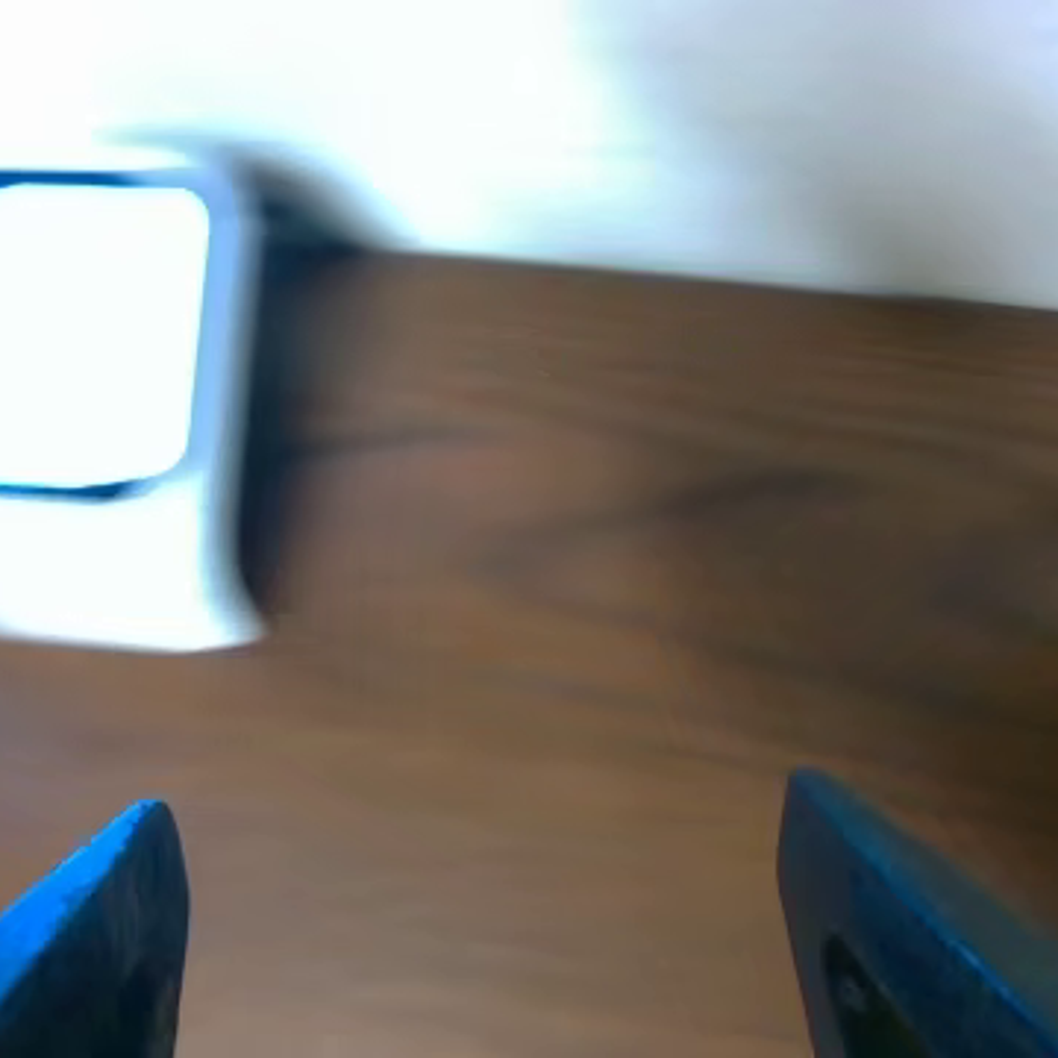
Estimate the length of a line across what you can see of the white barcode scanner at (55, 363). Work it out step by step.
Physical size ≈ 13.7 cm
Edges: (54, 157), (57, 639)
Size in pixels = √((57 - 54)² + (639 - 157)²) = 482 px
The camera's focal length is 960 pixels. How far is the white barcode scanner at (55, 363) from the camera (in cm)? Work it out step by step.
Depth = focal length · physical size / size in pixels = 960 · 13.7 / 482 = 27.3 cm
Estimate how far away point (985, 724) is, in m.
0.263
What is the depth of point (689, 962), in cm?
24.8
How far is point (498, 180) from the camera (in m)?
0.289
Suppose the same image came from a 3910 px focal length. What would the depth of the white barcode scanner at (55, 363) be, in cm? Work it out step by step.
Depth = focal length · physical size / size in pixels = 3910 · 13.7 / 482 = 111.1 cm
